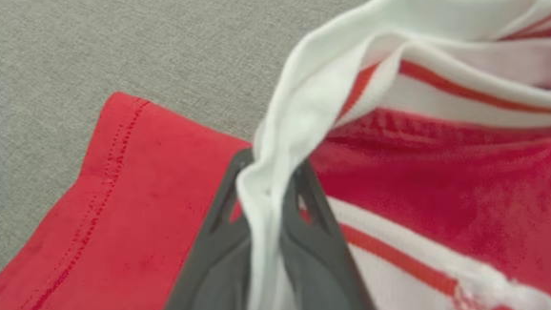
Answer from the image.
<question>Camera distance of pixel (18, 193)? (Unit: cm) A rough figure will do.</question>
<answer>23 cm</answer>
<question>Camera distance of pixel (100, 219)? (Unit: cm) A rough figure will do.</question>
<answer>20 cm</answer>
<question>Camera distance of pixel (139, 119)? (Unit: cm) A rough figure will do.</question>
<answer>22 cm</answer>
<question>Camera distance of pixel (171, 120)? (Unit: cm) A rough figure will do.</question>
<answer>22 cm</answer>
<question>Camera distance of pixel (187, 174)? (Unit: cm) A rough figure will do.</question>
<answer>21 cm</answer>
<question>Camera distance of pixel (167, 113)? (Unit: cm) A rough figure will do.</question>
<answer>22 cm</answer>
